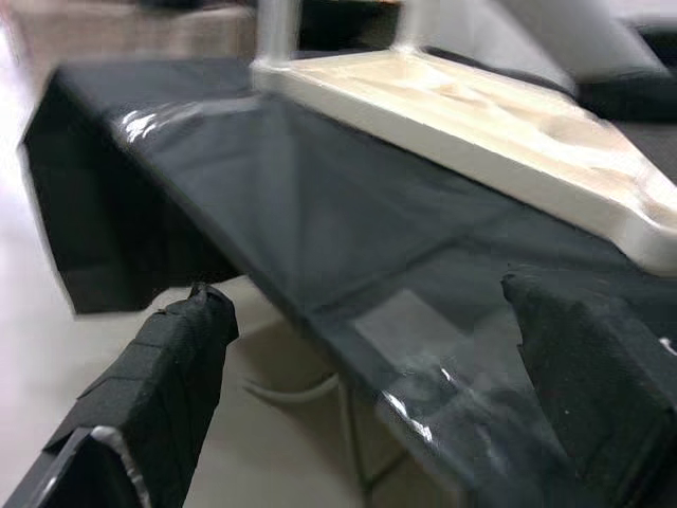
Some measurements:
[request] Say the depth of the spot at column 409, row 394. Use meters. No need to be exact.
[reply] 0.24
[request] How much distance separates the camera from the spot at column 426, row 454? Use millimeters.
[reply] 227
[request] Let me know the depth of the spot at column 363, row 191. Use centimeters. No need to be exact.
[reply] 43
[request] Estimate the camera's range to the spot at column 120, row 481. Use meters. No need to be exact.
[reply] 0.06
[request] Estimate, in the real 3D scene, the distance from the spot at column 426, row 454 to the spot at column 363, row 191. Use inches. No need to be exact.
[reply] 10
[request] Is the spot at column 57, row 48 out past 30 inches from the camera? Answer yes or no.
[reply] yes
